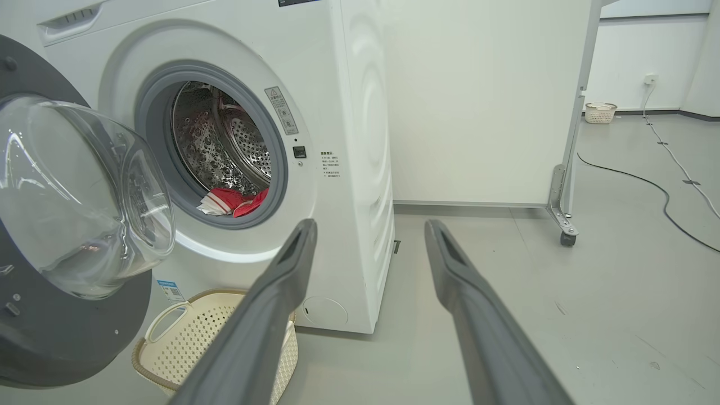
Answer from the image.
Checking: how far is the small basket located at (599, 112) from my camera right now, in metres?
2.209m
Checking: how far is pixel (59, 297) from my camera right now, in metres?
0.321m
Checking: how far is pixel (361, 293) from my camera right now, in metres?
0.629m
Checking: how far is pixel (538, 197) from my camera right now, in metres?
1.061m
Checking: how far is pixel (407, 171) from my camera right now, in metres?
1.123m
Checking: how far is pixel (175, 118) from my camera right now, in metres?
0.598m
